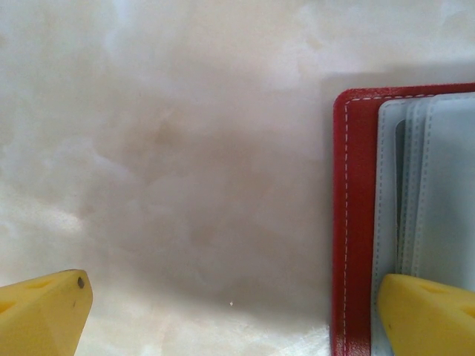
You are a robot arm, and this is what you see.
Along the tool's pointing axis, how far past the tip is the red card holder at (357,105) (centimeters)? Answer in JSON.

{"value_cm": 2.1}

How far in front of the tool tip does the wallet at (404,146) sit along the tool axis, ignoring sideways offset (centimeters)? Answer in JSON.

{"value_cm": 1.2}

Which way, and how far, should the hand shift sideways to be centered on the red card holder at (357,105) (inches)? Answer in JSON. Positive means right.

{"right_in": 1.5}

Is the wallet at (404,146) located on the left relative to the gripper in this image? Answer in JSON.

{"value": false}

